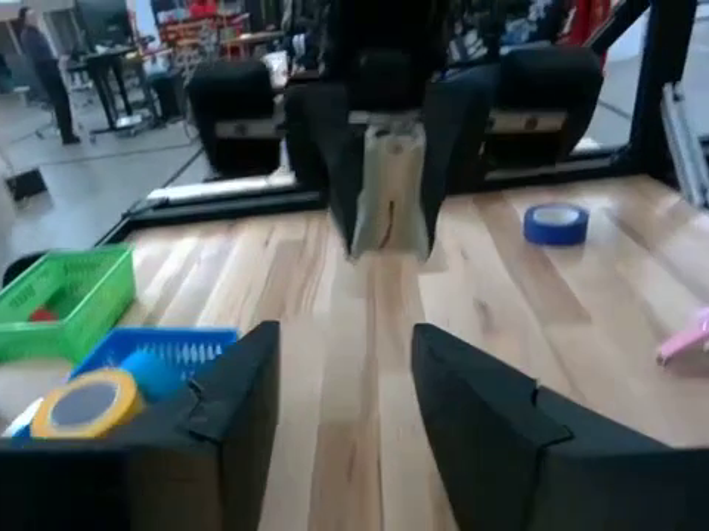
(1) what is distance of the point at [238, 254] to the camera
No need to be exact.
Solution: 64cm
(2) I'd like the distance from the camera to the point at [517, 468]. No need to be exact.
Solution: 7cm
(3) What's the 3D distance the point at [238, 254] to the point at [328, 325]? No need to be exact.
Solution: 23cm
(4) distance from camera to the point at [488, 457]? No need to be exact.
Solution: 7cm
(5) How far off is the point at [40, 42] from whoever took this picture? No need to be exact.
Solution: 380cm
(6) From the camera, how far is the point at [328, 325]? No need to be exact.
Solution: 47cm
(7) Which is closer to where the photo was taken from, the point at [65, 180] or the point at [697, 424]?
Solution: the point at [697, 424]
